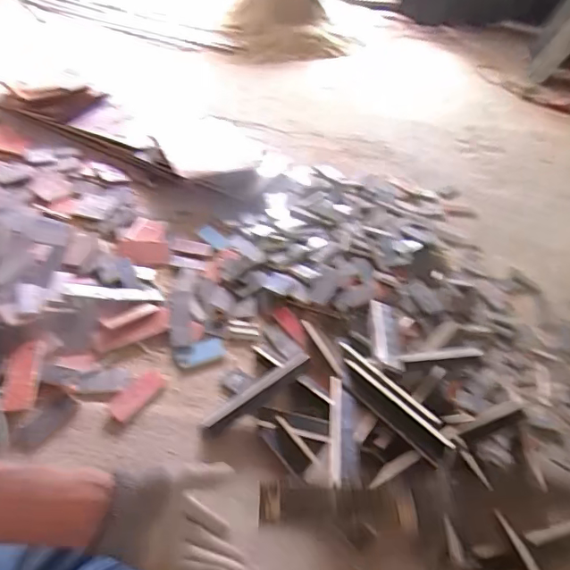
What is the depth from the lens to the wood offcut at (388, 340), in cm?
167.8
